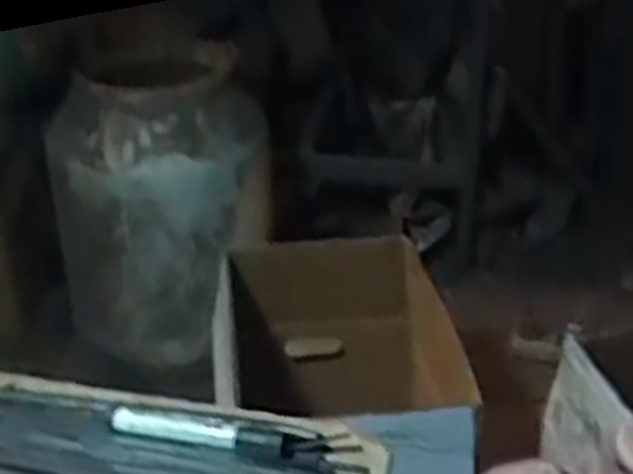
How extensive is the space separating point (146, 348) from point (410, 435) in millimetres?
712

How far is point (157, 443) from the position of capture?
0.62m

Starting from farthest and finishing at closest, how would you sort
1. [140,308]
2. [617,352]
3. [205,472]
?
[140,308] > [617,352] > [205,472]

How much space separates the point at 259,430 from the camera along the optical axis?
63.5 cm

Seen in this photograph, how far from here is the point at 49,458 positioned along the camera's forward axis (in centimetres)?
59.3

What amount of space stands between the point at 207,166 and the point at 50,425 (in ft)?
2.57

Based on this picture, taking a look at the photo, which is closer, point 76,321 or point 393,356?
point 393,356

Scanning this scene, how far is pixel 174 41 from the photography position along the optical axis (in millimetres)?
1585

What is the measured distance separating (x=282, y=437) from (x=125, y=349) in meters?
0.96

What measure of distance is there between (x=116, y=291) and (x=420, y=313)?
0.53m

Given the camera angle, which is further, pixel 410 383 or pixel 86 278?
pixel 86 278

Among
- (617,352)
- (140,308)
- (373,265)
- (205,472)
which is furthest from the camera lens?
(140,308)

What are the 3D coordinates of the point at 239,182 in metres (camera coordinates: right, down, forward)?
(-0.123, -0.086, 1.432)

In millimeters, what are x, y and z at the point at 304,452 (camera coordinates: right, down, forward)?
(-9, 151, 630)

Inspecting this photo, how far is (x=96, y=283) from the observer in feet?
4.91

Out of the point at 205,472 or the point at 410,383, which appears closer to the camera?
the point at 205,472

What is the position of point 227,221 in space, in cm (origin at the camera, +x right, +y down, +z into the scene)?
(-14.0, -2.5, 142.7)

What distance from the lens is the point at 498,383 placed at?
1481 mm

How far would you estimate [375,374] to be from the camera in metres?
1.28

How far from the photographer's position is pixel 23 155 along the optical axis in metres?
1.51

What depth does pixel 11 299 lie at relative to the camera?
153.1 cm

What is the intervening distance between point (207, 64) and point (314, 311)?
1.819 feet

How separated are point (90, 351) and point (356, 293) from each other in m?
0.56
